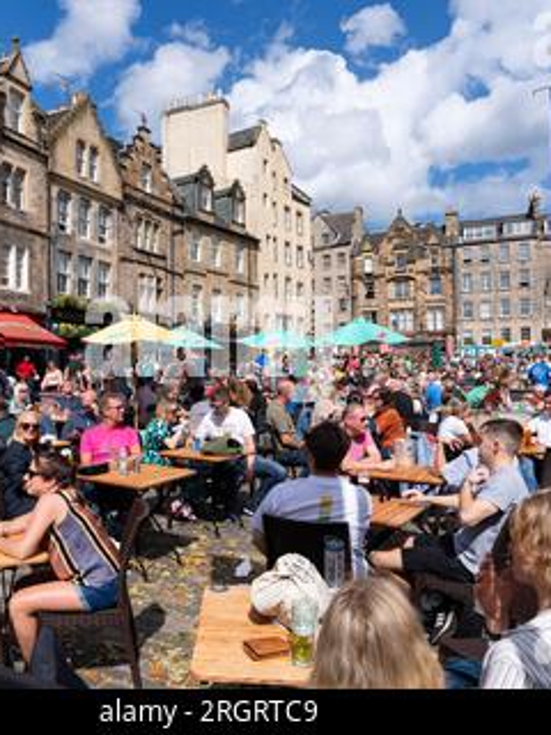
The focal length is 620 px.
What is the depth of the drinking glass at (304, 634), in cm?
264.8
